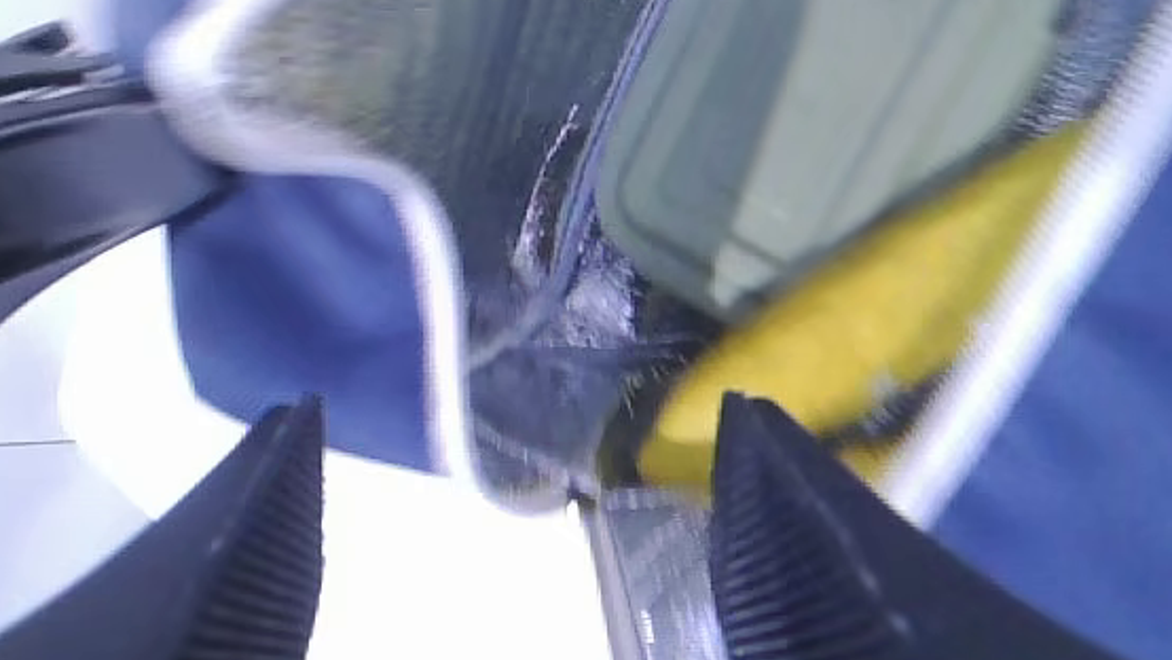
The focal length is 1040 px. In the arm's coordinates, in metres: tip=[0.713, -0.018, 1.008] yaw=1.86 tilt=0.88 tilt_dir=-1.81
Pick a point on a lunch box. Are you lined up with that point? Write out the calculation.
Lunch box: pixel (832, 56)
Going straight down, the gripper lands at: (1063, 335)
Gap right in the image ≈ -0.062 m
Gap up in the image ≈ 0.075 m
Image right, in the arm's axes = (cos(yaw), sin(yaw)) = (cos(1.86), sin(1.86)) = (-0.285, 0.958)
Image up, in the arm's axes = (-sin(yaw), cos(yaw)) = (-0.958, -0.285)
Move = gap right × image right + gap up × image up = -0.062 × (-0.285, 0.958) + 0.075 × (-0.958, -0.285) = (-0.054, -0.081) m
Goal = tip + move = (0.713, -0.018) + (-0.054, -0.081) = (0.659, -0.099) m
Length of the move = √((-0.054)² + (-0.081)²) = 0.097 m
Lined up (within 0.02 m)? 0.097 ≥ 0.02, so no
